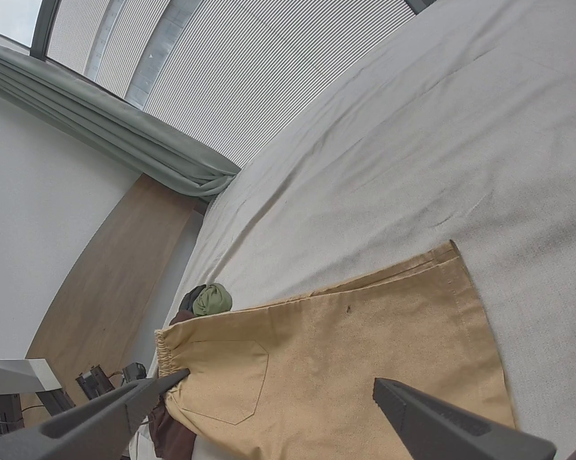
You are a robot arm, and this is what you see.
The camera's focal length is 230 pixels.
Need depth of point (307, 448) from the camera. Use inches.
7.0 inches.
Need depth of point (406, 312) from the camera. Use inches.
8.6 inches.
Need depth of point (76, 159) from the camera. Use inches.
41.4 inches.
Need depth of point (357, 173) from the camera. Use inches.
17.1 inches.
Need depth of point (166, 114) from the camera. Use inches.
46.9 inches.
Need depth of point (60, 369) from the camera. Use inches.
20.6 inches.
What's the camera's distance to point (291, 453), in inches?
7.0 inches.
